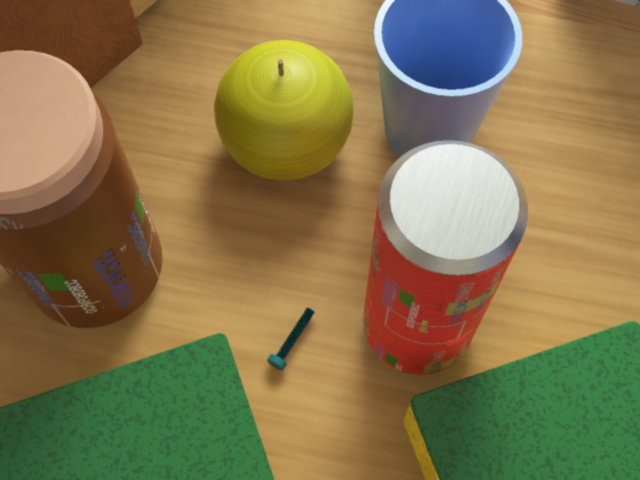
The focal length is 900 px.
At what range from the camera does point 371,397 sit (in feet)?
1.381

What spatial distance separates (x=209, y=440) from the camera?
0.376 metres

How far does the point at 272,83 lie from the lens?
1.368 ft

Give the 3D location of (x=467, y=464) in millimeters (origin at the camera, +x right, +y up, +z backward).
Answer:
(61, -92, -369)

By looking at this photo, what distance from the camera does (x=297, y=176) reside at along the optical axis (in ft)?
1.448

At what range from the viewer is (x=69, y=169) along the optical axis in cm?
31.5

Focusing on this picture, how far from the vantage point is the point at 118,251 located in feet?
1.241

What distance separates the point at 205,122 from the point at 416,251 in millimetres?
211

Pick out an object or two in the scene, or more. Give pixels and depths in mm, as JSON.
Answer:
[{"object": "can", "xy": [439, 252], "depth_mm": 305}]

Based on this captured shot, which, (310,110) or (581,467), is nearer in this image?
(581,467)

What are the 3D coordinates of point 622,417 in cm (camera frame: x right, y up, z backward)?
(12.7, -7.5, -37.6)

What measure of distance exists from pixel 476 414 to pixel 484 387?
0.040ft

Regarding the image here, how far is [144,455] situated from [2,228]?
11.4 centimetres

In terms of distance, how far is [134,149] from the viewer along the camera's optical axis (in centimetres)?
47.6

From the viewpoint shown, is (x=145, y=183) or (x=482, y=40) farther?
(x=145, y=183)

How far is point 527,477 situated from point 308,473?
0.099 metres

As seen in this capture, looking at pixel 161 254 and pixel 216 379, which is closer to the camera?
pixel 216 379

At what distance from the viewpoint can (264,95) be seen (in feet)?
1.365
